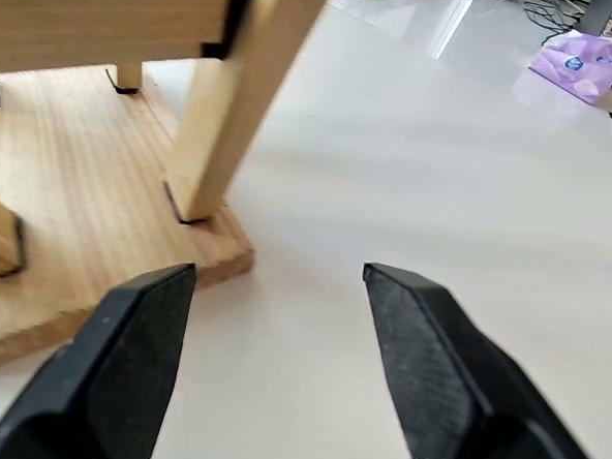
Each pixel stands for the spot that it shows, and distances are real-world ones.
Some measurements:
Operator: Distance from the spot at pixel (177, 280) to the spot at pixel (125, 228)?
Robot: About 8.8 centimetres
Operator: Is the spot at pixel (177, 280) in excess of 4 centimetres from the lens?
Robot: Yes
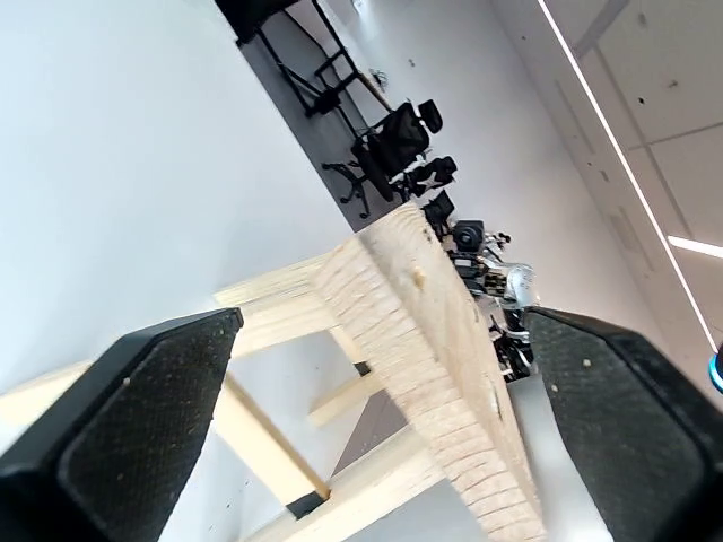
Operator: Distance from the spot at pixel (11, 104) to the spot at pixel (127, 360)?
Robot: About 36.0 centimetres
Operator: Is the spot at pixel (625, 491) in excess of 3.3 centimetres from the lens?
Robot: Yes
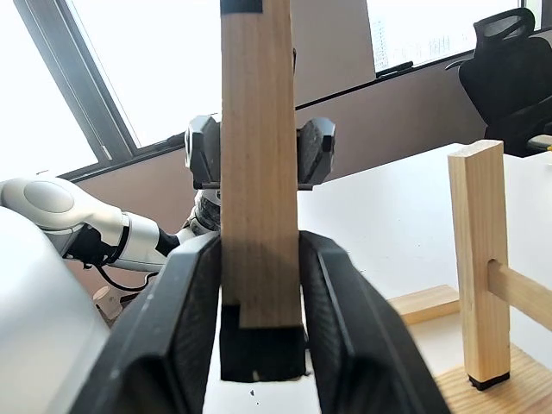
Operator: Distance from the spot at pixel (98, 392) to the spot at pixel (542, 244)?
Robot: About 53.8 centimetres
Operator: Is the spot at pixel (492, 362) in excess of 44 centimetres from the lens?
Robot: No
